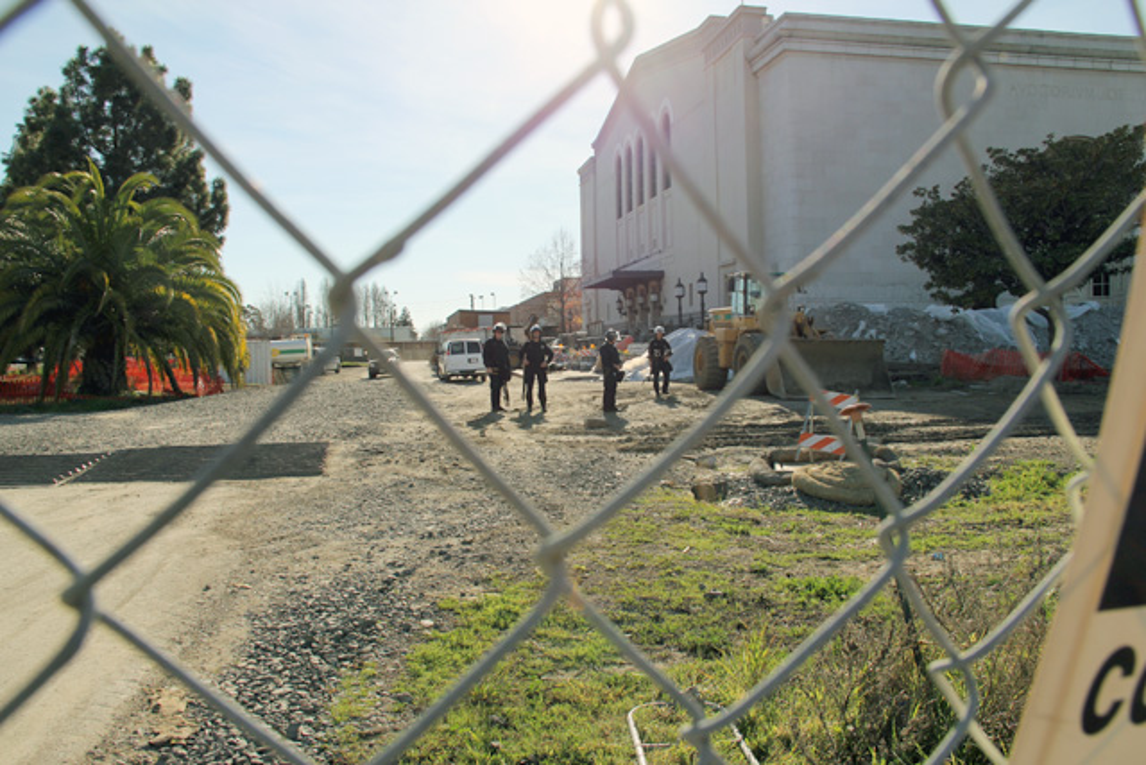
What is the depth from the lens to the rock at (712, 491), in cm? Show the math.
Edge pixels: (691, 491), (728, 488)
Physical size across the line of sight ≈ 35.8 cm
Apparent size = √((728 - 691)² + (491 - 488)²) = 37 px
Focal length ≈ 760 px
Distance from the camera = focal length · physical size / apparent size = 760 · 35.8 / 37 = 735.4 cm
